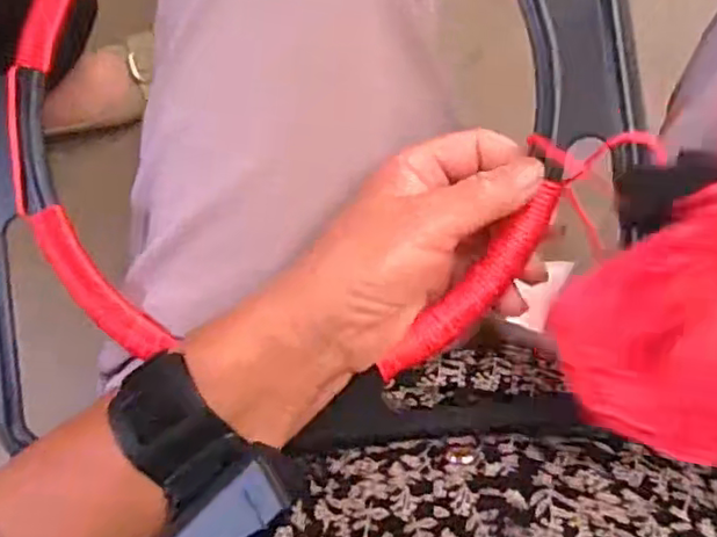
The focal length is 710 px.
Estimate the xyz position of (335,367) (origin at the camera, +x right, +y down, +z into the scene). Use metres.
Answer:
(-0.009, 0.041, 0.306)

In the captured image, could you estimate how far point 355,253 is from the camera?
292mm

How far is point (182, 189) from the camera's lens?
35.1cm

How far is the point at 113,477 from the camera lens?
0.292 m

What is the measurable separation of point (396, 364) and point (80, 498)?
0.455 feet

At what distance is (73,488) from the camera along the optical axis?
0.291 meters

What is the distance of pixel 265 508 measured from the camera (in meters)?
0.263

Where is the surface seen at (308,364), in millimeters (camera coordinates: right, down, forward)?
(-20, 38, 298)

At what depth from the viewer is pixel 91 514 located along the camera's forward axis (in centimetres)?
28.8

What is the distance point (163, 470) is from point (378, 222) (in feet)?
0.425

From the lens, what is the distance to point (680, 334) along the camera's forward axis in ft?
0.767

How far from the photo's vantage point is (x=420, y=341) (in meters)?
0.325

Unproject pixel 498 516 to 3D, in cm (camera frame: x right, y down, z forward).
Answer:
(4.8, 8.4, 24.9)

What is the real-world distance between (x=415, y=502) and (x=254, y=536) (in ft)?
0.191

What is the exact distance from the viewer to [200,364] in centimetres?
29.1
